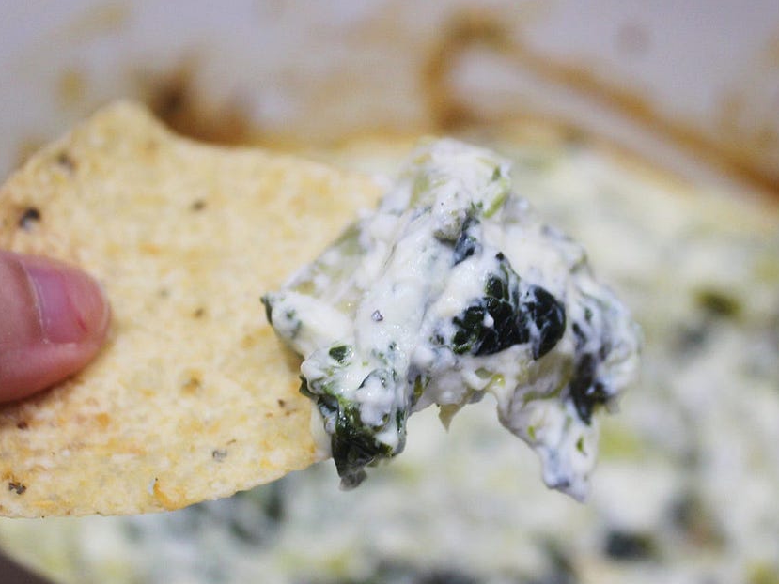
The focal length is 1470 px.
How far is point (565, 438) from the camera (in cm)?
16.9
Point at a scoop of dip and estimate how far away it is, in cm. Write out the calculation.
Position in the image: (457, 321)
Endpoints: (266, 296), (636, 359)
Size in the image = √((636 − 266)² + (359 − 296)²) = 375 px
Actual size ≈ 4.1 cm
Depth = focal length × actual size / size in the image = 1470 × 4.1 / 375 = 16.1 cm
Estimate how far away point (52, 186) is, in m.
0.182
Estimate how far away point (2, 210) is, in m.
0.178
